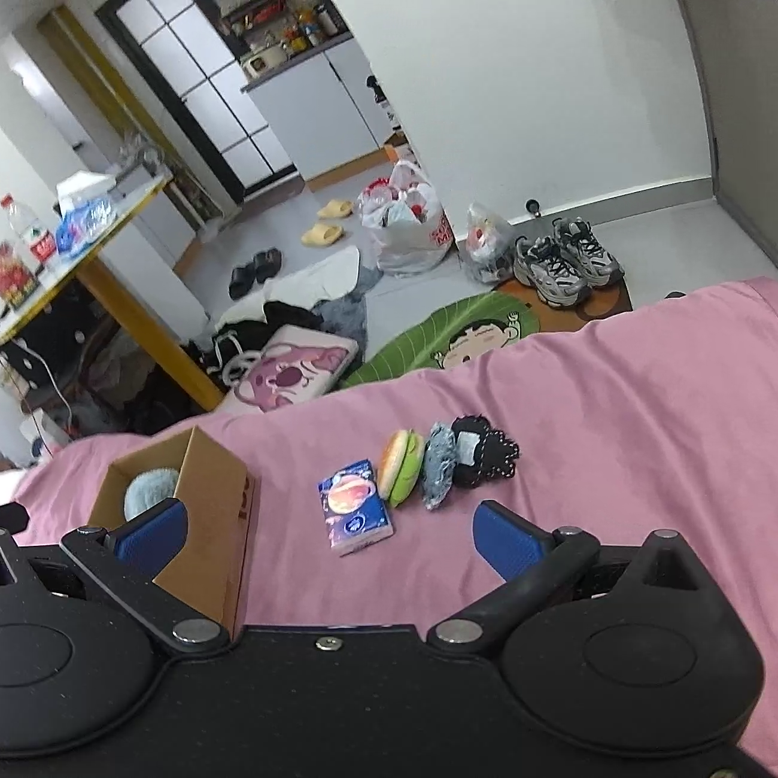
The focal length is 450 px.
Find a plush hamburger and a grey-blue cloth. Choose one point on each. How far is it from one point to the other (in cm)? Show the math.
Plush hamburger: pixel (397, 476), depth ≈ 32.4 cm
Grey-blue cloth: pixel (440, 447), depth ≈ 31.6 cm
Difference across the image ≈ 3.8 cm
Depth difference = 32.4 - 31.6 = 0.8 cm
Total distance = √(difference across the image² + depth difference²) = √(3.8² + 0.8²) = 3.9 cm
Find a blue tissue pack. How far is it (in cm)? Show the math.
Location: (353, 508)
Opposite edges: (325, 517), (380, 498)
Apparent size = √((380 - 325)² + (517 - 498)²) = 58 px
Actual size ≈ 4.7 cm
Distance = focal length × actual size / apparent size = 450 × 4.7 / 58 = 36.5 cm
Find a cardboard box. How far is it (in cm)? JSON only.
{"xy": [218, 490], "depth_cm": 38.5}
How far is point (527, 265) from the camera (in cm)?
98.0
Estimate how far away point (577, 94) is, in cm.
81.8
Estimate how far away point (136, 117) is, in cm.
234.8
